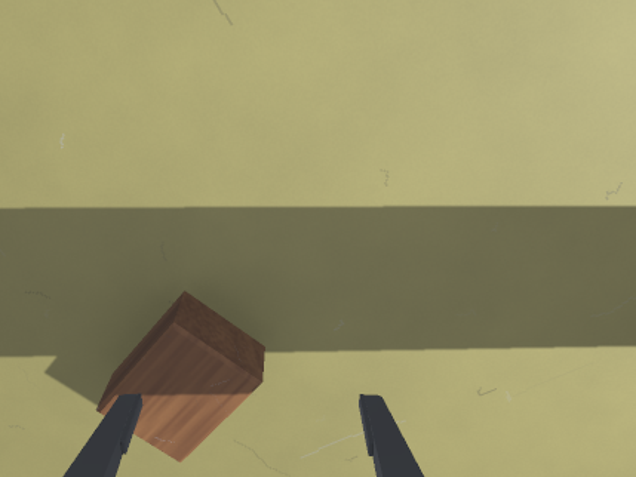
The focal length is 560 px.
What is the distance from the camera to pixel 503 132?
0.172m

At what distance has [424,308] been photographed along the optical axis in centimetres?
19.6

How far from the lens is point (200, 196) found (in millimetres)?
176

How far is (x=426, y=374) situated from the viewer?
8.19 inches

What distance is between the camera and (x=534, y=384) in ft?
0.694

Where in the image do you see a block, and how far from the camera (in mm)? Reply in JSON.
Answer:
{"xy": [187, 377], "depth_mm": 178}

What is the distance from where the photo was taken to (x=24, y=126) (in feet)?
0.536

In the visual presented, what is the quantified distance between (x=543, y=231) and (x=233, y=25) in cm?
11.5

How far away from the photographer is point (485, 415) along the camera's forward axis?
0.217 metres

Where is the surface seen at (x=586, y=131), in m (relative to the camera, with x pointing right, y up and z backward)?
(0.078, 0.032, -0.173)

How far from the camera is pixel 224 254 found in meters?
0.185

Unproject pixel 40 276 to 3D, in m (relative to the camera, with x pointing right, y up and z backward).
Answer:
(-0.096, -0.013, -0.185)

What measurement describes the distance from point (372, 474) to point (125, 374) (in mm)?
108
